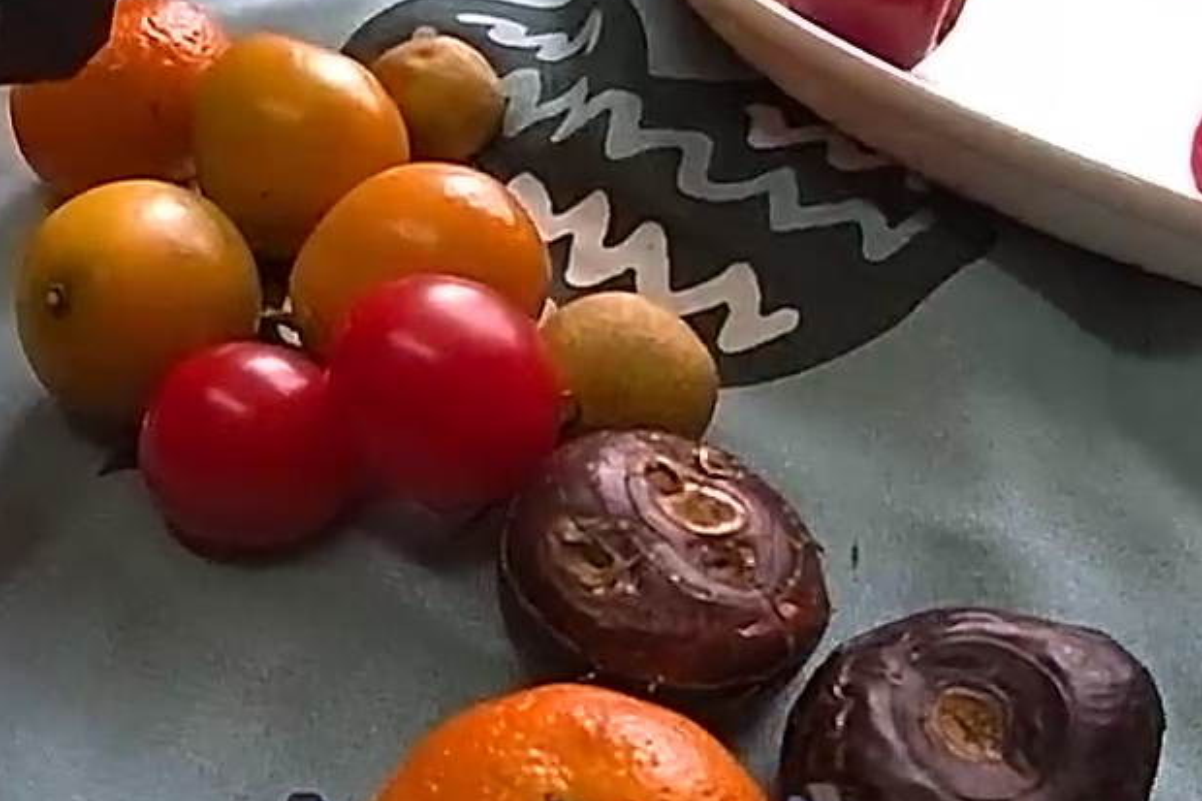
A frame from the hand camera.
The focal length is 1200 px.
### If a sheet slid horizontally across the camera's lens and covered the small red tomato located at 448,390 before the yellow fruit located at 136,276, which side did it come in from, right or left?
right

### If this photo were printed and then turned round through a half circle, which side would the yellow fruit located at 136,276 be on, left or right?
right

